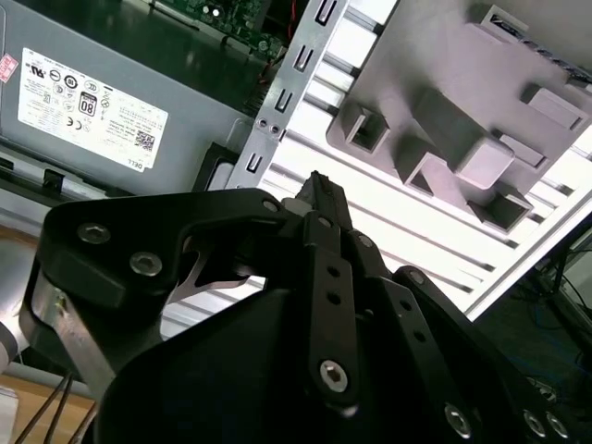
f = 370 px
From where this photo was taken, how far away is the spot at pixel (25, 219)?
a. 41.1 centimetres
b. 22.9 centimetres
b.
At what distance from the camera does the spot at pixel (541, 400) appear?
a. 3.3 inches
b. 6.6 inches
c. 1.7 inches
a.
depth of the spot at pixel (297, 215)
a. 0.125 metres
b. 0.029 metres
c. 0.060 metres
a.
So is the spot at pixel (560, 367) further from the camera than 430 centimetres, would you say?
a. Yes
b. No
b.
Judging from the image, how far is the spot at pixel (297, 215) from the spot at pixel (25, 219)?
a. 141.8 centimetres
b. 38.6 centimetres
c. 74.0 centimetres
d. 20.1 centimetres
d.
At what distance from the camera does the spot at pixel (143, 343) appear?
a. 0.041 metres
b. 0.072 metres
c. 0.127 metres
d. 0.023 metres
b.
